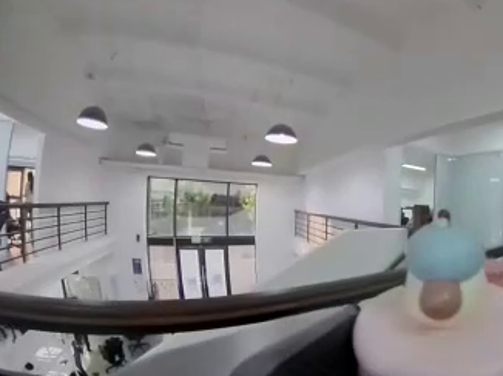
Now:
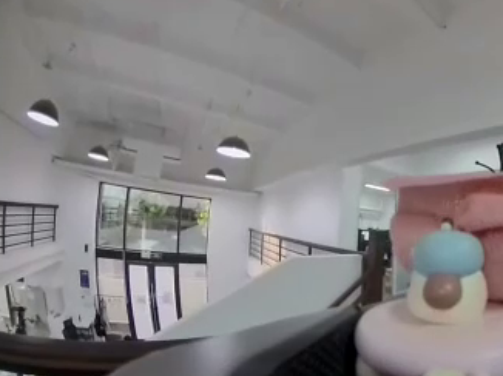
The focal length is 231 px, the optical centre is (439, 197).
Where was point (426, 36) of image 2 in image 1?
[461, 17]
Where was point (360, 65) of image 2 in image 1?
[396, 49]
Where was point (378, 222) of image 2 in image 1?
[417, 200]
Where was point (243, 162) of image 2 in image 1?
[287, 148]
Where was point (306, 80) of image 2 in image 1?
[344, 67]
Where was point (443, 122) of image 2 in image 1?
[483, 101]
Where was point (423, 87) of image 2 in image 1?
[461, 67]
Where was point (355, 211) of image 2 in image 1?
[397, 189]
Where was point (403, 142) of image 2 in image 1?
[444, 121]
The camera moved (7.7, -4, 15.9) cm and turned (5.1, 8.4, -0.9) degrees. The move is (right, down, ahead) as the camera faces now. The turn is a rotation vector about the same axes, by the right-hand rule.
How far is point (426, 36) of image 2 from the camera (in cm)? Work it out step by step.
Match in image 1: (461, 17)
Lens distortion: too large to triangulate
Estimated depth ≈ 239.4 cm
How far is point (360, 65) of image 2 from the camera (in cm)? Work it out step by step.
Match in image 1: (396, 49)
Lens distortion: too large to triangulate
Estimated depth ≈ 301.3 cm
